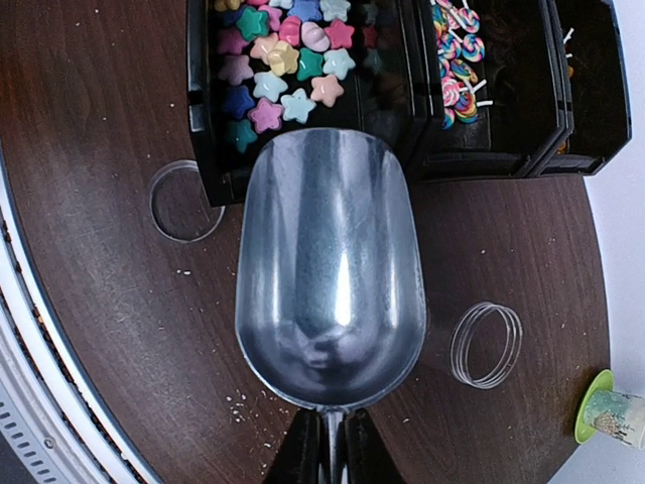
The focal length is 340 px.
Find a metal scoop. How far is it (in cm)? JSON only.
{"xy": [330, 305], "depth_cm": 10.4}
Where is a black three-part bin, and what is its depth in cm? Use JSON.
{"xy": [554, 121], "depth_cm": 20.1}
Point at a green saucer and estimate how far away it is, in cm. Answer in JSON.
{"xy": [603, 382], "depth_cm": 46.9}
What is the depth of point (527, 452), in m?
0.408
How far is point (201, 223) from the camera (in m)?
0.265
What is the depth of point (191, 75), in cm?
13.8
